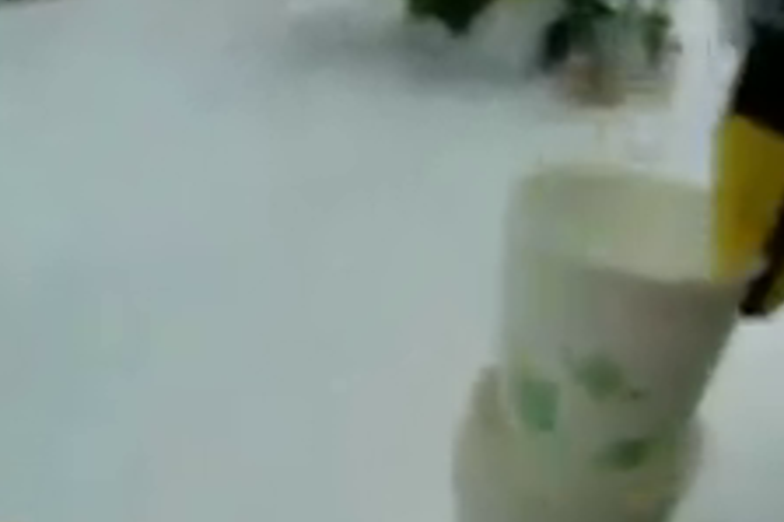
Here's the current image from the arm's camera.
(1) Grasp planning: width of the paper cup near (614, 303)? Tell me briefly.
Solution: That'd be about 2.2 inches.
